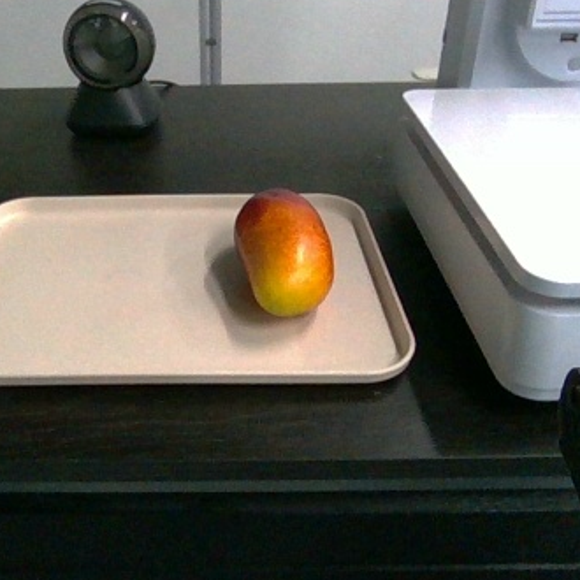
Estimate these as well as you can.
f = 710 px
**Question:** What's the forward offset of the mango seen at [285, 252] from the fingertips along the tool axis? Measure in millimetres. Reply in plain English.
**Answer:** The approach-axis offset between the TCP and the mango seen at [285, 252] is 306 millimetres.

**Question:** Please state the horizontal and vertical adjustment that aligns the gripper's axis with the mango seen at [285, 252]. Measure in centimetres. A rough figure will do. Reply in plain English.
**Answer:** To center the mango seen at [285, 252] on the tool axis, the gripper moves 4 centimetres to the right and 16 centimetres down.

